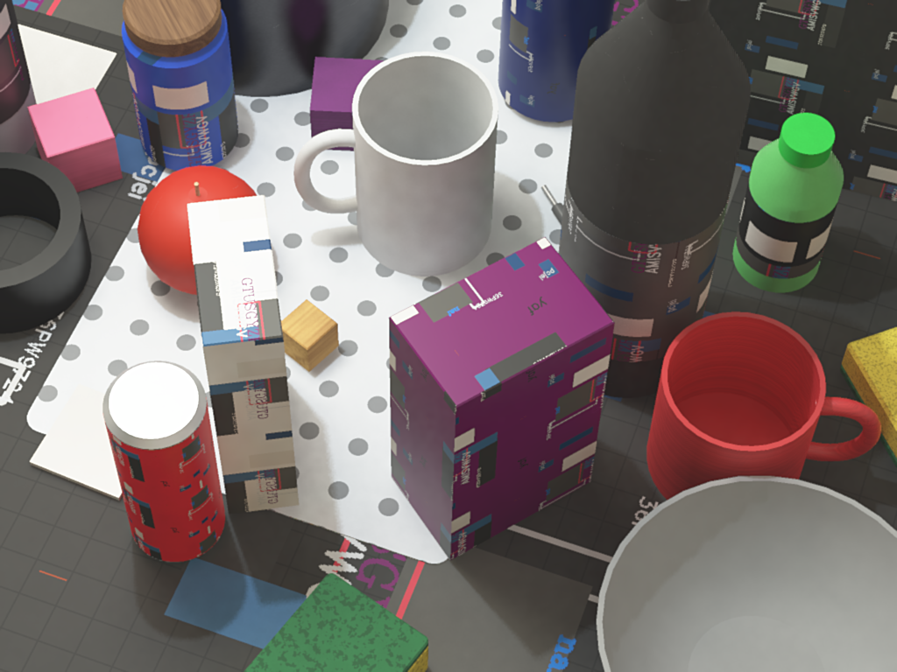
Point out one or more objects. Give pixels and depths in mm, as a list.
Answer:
- can [165,459]: 1041 mm
- mug [744,404]: 1199 mm

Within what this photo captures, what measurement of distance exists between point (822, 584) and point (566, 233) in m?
0.238

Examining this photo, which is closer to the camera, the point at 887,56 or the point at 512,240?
the point at 887,56

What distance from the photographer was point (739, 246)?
4.072 feet

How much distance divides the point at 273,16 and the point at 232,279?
0.924ft

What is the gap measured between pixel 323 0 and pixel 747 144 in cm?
27.9

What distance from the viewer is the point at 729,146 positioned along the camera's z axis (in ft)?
3.376

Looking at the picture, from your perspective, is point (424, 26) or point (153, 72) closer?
point (153, 72)

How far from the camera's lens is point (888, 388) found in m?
1.179

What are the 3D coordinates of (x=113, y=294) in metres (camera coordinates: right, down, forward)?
(-0.203, -0.025, 1.238)

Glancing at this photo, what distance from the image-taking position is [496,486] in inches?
43.39

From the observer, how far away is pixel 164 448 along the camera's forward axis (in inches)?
40.62

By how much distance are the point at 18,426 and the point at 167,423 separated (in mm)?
188

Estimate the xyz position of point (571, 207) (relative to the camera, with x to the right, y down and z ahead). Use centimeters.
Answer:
(6.6, -6.9, 109.7)

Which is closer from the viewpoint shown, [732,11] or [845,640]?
[845,640]

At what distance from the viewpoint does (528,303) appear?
1038mm

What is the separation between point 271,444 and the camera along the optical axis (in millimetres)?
1100

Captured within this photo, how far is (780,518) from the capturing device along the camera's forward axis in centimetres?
111.7
